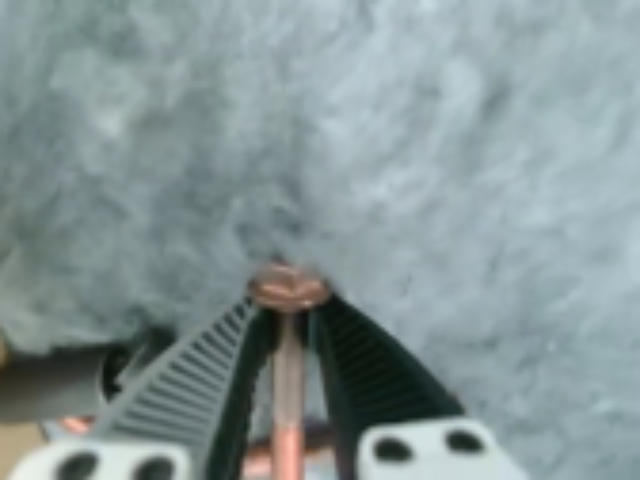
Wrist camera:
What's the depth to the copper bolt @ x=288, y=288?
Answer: Roughly 0.114 meters
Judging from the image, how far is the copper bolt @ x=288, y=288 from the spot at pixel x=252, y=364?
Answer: Roughly 0.020 meters
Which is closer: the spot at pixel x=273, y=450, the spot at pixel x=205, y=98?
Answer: The spot at pixel x=205, y=98
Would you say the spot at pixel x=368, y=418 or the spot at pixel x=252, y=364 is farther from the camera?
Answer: The spot at pixel x=252, y=364
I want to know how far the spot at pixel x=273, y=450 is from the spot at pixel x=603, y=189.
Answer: Roughly 0.115 meters
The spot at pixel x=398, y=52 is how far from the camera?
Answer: Roughly 0.099 meters
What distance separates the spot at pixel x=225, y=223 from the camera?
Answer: Roughly 0.116 meters
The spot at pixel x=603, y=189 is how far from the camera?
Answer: Roughly 0.108 meters
